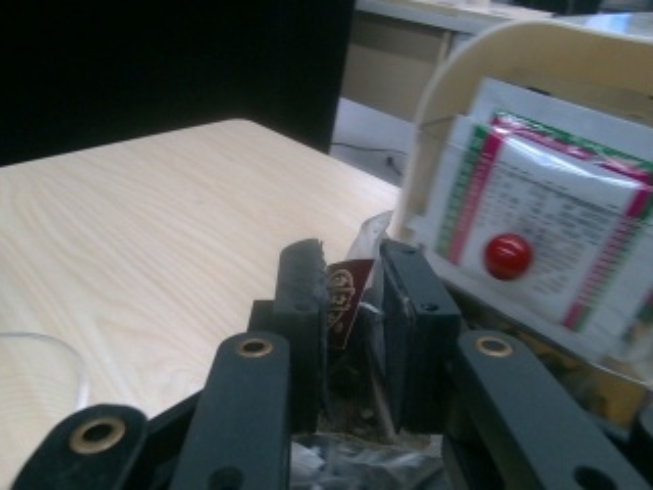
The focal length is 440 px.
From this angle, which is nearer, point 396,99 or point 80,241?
point 80,241

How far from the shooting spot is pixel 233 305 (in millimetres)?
324

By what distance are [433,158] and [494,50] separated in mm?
46

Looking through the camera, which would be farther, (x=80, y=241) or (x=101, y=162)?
(x=101, y=162)

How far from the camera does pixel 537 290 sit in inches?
6.69

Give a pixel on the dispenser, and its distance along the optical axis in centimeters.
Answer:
[590,205], 14.9 centimeters

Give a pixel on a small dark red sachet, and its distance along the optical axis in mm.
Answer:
(343,297), 102 mm

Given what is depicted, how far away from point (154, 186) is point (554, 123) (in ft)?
1.280

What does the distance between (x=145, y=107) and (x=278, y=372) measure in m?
0.972

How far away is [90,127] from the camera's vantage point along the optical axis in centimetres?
83.6

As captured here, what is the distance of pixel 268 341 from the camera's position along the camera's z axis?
7.4 centimetres

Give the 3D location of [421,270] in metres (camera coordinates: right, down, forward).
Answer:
(0.020, 0.005, 0.094)

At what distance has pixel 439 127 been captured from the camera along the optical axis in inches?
7.50

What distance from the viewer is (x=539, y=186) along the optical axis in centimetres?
15.7

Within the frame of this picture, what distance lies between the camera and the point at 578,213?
0.498 ft

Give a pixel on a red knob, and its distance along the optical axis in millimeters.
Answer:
[509,254], 162 millimeters

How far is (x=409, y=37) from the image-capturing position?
1598 millimetres

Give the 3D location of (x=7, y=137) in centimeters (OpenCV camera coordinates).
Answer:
(-55.0, -18.5, 73.0)

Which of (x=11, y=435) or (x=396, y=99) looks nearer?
(x=11, y=435)

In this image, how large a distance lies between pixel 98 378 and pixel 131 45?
0.787 metres
